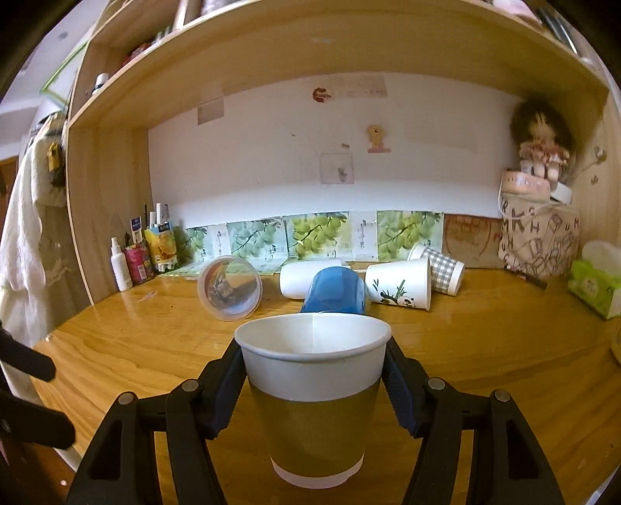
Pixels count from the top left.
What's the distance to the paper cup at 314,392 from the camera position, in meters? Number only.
0.074
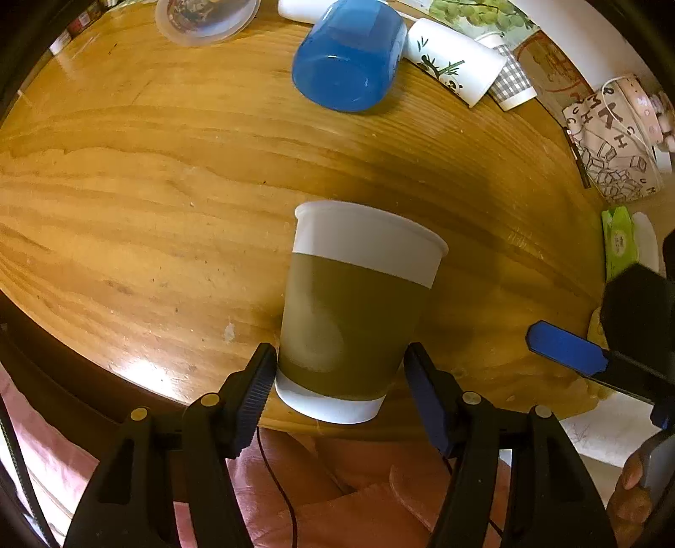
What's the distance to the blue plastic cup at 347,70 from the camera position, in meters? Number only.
0.114
